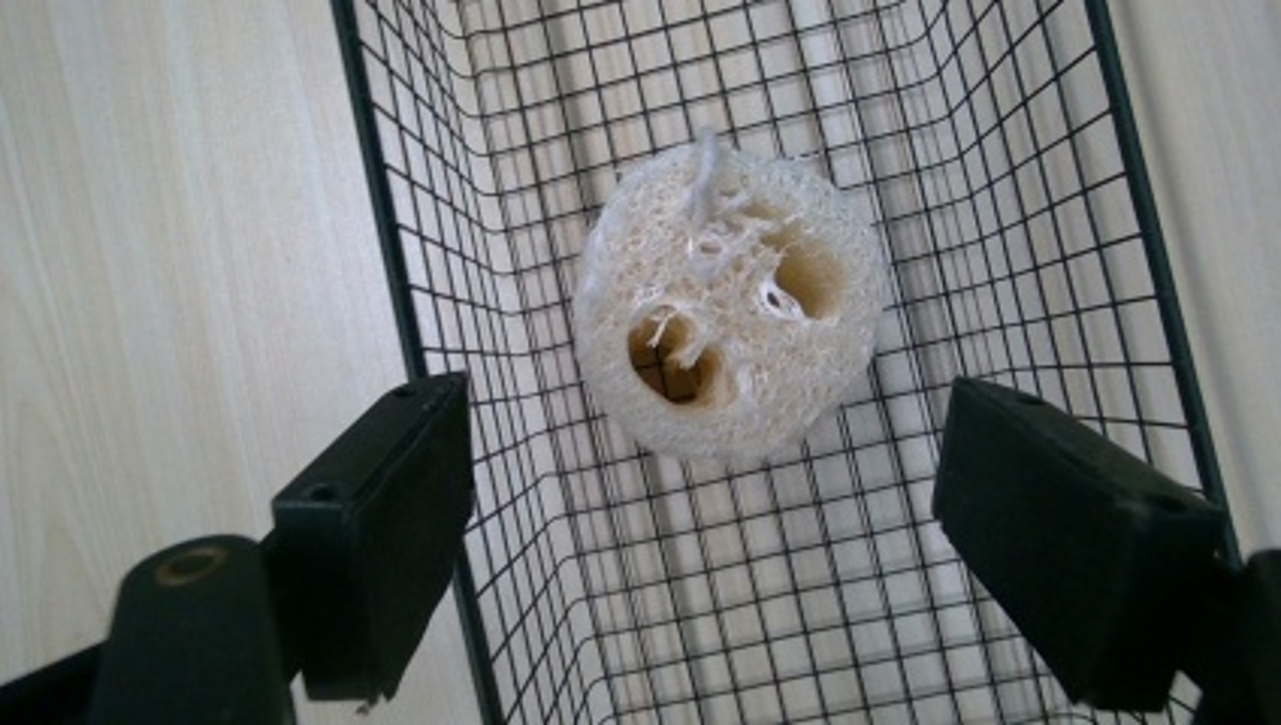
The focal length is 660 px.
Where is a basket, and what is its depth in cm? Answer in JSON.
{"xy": [690, 593], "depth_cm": 20.7}
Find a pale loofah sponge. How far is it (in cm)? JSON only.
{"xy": [732, 297], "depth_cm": 12.6}
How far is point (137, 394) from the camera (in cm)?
22.2
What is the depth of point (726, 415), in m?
0.13
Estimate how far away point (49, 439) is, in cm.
22.4
